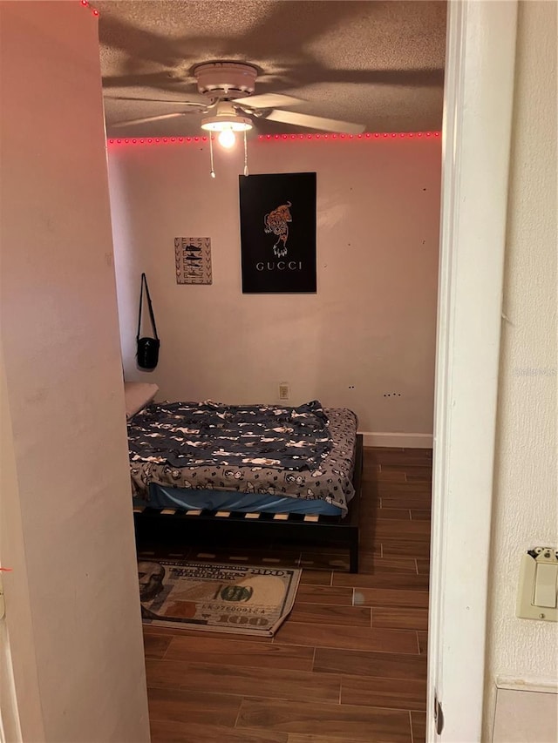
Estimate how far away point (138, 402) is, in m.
4.57
